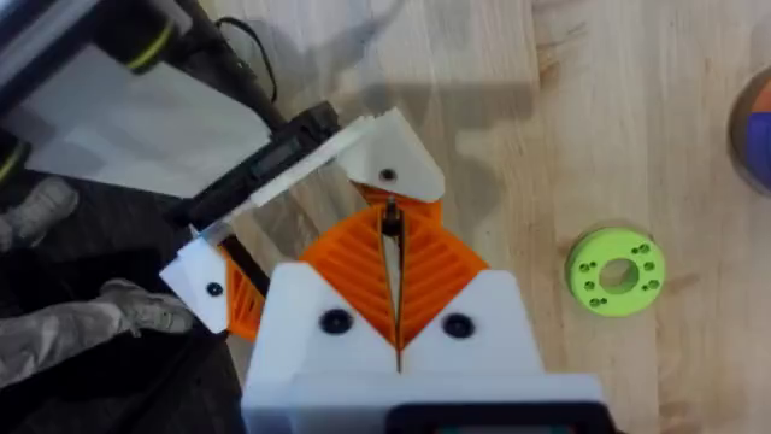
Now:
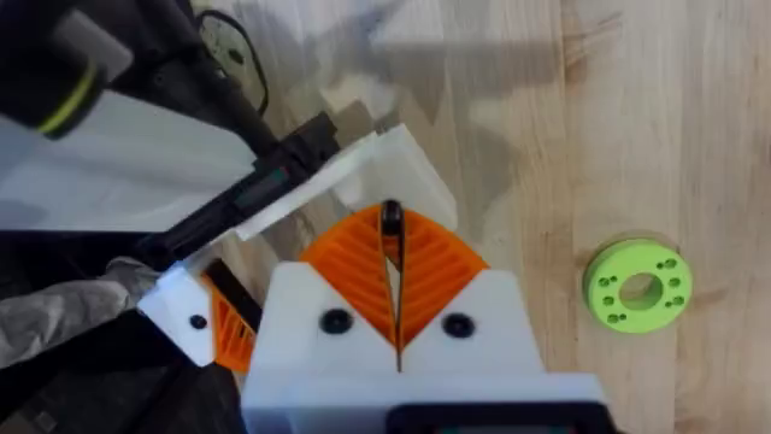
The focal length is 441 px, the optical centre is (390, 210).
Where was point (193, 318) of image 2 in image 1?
[210, 286]
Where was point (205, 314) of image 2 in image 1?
[221, 281]
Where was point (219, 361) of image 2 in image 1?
[232, 328]
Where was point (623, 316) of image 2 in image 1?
[604, 300]
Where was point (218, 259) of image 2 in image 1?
[233, 234]
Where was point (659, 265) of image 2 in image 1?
[634, 251]
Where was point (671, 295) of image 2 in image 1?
[647, 279]
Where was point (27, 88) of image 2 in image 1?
[125, 35]
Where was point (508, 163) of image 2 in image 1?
[492, 159]
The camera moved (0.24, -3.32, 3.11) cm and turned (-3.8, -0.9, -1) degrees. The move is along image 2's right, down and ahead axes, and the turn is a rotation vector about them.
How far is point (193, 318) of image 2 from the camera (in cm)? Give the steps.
Match in image 1: (210, 286)
Lens distortion: small
Without the rotation = (210, 286) rotated by (3.8, 0.9, 1) degrees = (219, 253)
Shift in y = 253 - 318 = -65 px
Pixels from centre = 253 - 210 = 43 px
Depth = (focal length * move down - pixels from centre * move ahead) / shift = (441 * (-3.32) - 43 * 3.11) / (-65) = (-1464.12 - 133.73) / (-65) = -1597.85 / (-65) = 24.6 cm
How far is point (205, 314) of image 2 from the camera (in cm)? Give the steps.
Match in image 1: (221, 281)
Lens distortion: small
Without the rotation = (221, 281) rotated by (3.8, 0.9, 1) degrees = (229, 248)
Shift in y = 248 - 314 = -66 px
Pixels from centre = 248 - 210 = 38 px
Depth = (focal length * move down - pixels from centre * move ahead) / shift = (441 * (-3.32) - 38 * 3.11) / (-66) = (-1464.12 - 118.18) / (-66) = -1582.3 / (-66) = 24.0 cm
